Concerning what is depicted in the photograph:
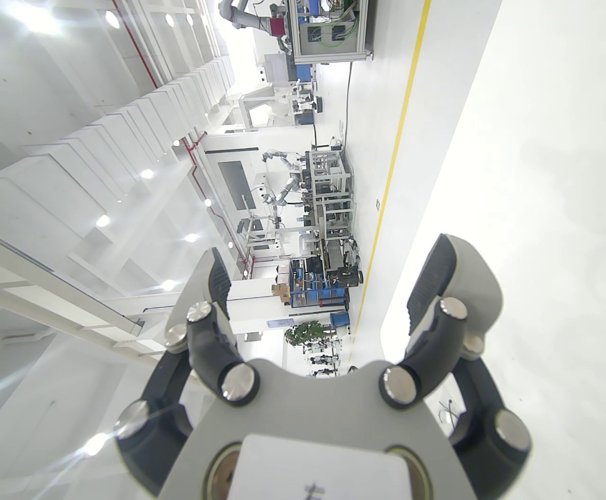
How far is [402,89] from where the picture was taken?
6.257ft

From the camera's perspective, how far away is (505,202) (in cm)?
23.4

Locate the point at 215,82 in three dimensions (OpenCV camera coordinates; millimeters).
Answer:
(-2741, -3925, 5464)

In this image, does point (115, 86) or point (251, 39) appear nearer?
point (115, 86)

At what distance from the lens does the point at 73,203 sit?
2.92 meters

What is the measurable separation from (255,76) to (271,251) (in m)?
5.33

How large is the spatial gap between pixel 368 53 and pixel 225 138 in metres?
5.00

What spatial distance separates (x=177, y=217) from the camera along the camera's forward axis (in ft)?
18.35

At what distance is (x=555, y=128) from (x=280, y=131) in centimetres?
668.3

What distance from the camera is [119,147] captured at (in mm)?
3394

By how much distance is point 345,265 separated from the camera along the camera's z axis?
4749 millimetres

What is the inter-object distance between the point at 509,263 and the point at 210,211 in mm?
7563

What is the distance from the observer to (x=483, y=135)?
0.25 meters

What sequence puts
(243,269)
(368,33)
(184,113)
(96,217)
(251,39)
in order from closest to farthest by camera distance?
(368,33), (96,217), (184,113), (251,39), (243,269)

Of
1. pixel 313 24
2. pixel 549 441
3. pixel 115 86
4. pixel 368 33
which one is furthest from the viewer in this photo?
pixel 115 86

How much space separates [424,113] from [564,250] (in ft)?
5.94

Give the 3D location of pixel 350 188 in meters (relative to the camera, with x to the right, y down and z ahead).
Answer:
(0.578, -0.886, 4.179)

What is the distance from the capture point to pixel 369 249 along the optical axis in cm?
347.7

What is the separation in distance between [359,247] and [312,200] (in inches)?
50.77

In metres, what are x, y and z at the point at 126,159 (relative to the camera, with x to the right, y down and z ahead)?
(-3.259, -1.234, 3.531)

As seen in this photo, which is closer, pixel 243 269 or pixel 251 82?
pixel 251 82

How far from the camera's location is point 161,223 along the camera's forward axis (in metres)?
5.25
